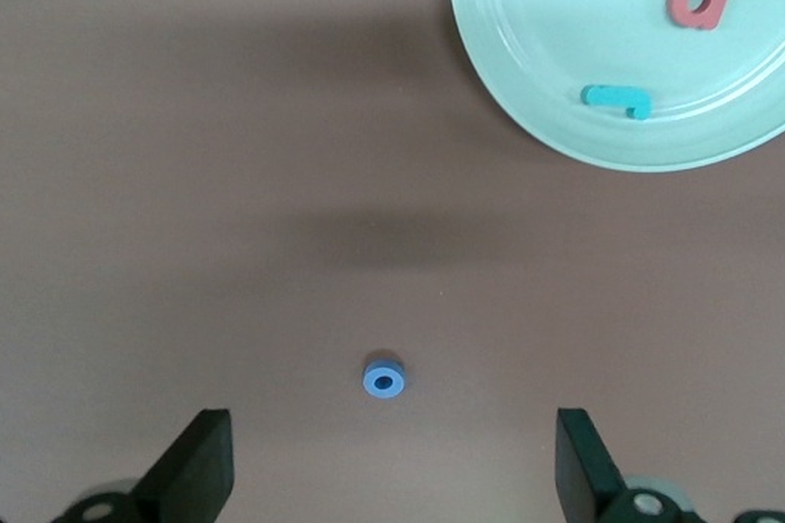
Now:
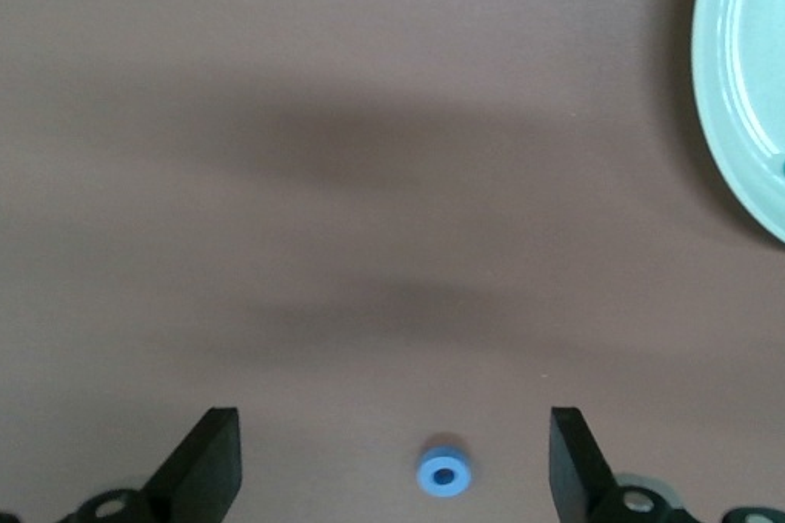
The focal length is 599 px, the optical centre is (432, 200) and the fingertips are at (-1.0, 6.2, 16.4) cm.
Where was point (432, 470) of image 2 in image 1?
[374, 378]
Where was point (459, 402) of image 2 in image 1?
[381, 324]
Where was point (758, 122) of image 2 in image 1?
[549, 63]
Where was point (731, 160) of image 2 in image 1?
[525, 103]
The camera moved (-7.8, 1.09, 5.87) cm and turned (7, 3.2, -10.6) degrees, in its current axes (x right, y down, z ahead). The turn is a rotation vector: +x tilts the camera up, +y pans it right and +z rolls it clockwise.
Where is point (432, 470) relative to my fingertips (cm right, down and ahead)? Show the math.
In image 1: (374, 378)
Lens distortion: small
Corrected for the turn = (374, 378) rotated by (-7, -3.2, 10.6) degrees = (296, 445)
Disparity in x = 296 - 432 = -136 px
Pixels from centre = 296 - 432 = -136 px
Depth = (focal length * move right - pixels from centre * move ahead) / disparity = (599 * (-7.8) - (-136) * 5.87) / (-136) = (-4672.2 - (-798.32)) / (-136) = -3873.88 / (-136) = 28.5 cm
Right of the camera ≈ 0.0 cm
Down from the camera ≈ 13.0 cm
Offset = (right, down, depth) - fingertips = (0.0, 13.0, 28.5) - (-1.0, 6.2, 16.4) = (1.0, 6.8, 12.1) cm
Between the fingers? no
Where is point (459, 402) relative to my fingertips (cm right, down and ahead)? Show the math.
In image 1: (381, 324)
Lens distortion: small
Corrected for the turn = (381, 324) rotated by (-7, -3.2, 10.6) degrees = (315, 388)
Disparity in x = 315 - 459 = -144 px
Pixels from centre = 315 - 432 = -117 px
Depth = (focal length * move right - pixels from centre * move ahead) / disparity = (599 * (-7.8) - (-117) * 5.87) / (-144) = (-4672.2 - (-686.79)) / (-144) = -3985.41 / (-144) = 27.7 cm
Right of the camera = (x - centre x) * depth / focal length = (459 - 432) * 27.7 / 599 = 1.2 cm
Down from the camera = (y - centre y) * depth / focal length = (402 - 200) * 27.7 / 599 = 9.3 cm
Offset = (right, down, depth) - fingertips = (1.2, 9.3, 27.7) - (-1.0, 6.2, 16.4) = (2.2, 3.1, 11.3) cm
Between the fingers? no
